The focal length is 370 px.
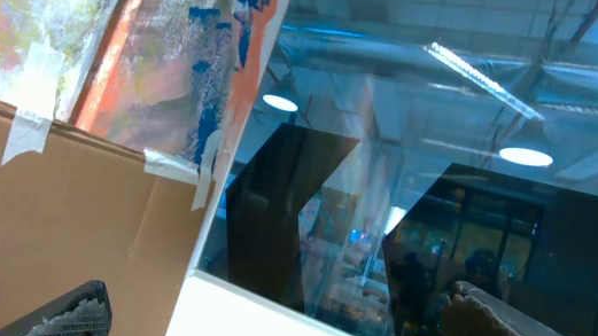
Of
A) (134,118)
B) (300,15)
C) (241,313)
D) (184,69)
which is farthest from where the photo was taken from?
(300,15)

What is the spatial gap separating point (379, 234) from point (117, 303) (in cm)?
56.2

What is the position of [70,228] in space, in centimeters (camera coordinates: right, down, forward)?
(-36.1, 9.6, 56.2)

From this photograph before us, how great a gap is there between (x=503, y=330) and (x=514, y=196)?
32.48 inches

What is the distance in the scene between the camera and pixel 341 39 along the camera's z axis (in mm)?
945

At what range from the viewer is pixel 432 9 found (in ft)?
2.96

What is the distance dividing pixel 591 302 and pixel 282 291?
2.000 feet

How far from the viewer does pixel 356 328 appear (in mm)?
818

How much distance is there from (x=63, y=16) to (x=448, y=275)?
825 mm

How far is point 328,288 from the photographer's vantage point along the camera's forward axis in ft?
2.79

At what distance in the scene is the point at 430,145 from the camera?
849 millimetres

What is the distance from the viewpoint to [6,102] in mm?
435

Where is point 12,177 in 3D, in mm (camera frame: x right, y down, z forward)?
(-376, 12, 460)

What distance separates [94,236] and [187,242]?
27.9cm

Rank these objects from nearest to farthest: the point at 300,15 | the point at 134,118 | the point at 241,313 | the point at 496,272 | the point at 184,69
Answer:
the point at 134,118, the point at 184,69, the point at 496,272, the point at 241,313, the point at 300,15

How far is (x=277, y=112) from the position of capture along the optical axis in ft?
3.14

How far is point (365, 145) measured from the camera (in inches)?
34.85

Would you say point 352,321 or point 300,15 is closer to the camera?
point 352,321

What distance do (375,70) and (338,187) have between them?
0.30m

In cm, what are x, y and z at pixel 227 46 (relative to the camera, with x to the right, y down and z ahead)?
(-16.1, -27.4, 83.1)

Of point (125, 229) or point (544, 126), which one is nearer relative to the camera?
point (125, 229)

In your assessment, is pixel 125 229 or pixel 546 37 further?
pixel 546 37

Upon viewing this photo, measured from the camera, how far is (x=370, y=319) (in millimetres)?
816
